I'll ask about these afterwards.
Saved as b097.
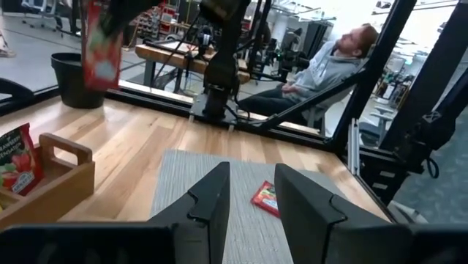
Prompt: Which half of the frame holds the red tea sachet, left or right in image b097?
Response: left

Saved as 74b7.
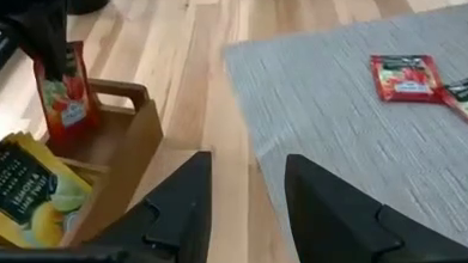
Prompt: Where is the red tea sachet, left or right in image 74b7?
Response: right

